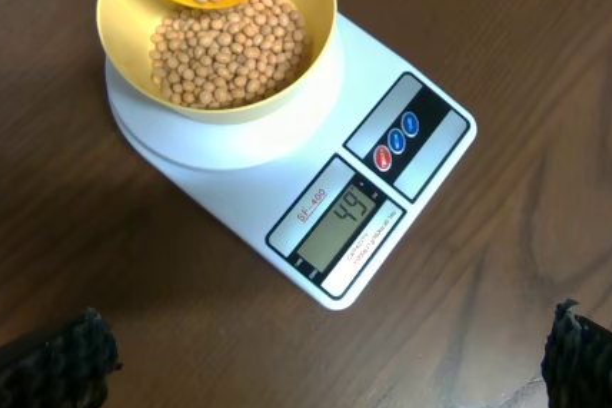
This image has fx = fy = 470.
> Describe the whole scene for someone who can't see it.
A white digital kitchen scale sits at an angle on a dark brown wooden surface, holding a yellow bowl of round beige beans. The scale has a small display and a few round buttons. Dark textured gripper tips show at the lower left and lower right edges.
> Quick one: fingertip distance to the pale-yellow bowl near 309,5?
about 21.4 cm
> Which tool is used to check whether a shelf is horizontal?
A spirit level
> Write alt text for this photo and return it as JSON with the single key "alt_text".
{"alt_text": "A yellow bowl of round beige beans on a white digital kitchen scale, seen from above on a dark wooden table."}
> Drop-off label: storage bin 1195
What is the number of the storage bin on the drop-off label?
Bin 1195
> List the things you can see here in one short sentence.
There is a white digital scale, a yellow bowl of beige beans, a yellow item partly in view at the top, a brown wooden surface, and dark gripper tips at the lower edges.
